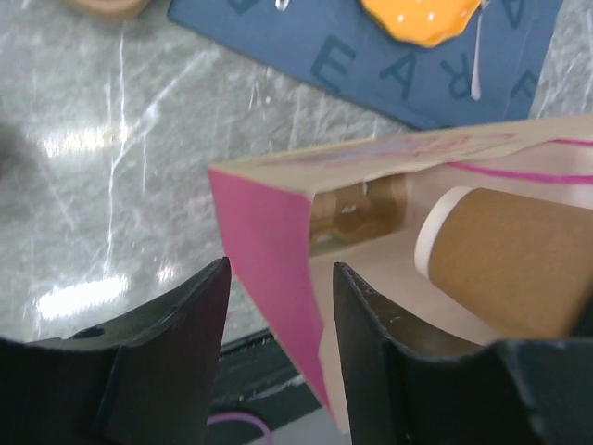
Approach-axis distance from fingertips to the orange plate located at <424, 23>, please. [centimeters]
39.7 centimeters or so.
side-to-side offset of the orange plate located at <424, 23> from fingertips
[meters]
Probably 0.161 meters right.
